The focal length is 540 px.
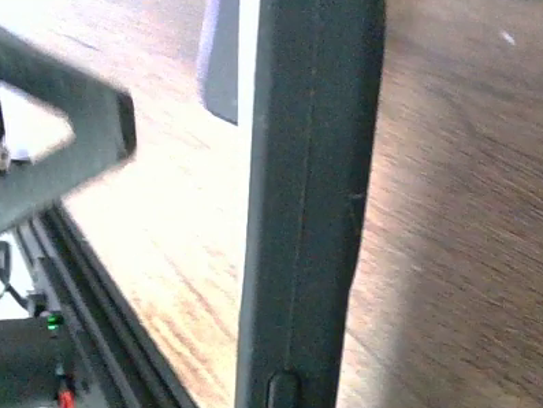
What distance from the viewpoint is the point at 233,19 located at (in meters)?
0.20

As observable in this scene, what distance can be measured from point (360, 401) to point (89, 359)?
8.76 inches

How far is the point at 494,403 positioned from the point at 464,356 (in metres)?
0.01

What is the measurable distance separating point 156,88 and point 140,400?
0.16m

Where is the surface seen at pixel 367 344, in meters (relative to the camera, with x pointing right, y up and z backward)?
(0.028, -0.041, -0.153)

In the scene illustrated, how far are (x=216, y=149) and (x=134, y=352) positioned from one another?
13.6 centimetres

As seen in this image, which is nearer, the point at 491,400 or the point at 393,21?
the point at 491,400

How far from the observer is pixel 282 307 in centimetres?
5.8

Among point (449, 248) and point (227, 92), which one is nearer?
point (449, 248)

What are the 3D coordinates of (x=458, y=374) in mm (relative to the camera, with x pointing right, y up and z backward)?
(46, -42, -128)

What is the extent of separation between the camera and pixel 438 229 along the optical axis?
0.14 meters

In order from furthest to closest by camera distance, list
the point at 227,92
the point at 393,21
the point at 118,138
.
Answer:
1. the point at 227,92
2. the point at 393,21
3. the point at 118,138

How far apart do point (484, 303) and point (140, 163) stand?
21.3 centimetres

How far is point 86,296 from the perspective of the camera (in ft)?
1.16

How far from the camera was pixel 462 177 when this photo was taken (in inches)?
5.18

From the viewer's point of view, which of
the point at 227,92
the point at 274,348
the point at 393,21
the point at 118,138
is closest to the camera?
the point at 274,348

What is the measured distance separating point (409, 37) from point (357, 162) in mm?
104

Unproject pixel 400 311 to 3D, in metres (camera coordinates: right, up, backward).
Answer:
(0.035, -0.029, -0.144)

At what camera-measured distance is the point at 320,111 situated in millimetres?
55

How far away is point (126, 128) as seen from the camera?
0.12m

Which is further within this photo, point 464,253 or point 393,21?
point 393,21

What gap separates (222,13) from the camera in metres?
0.20

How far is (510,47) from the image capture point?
0.12 m
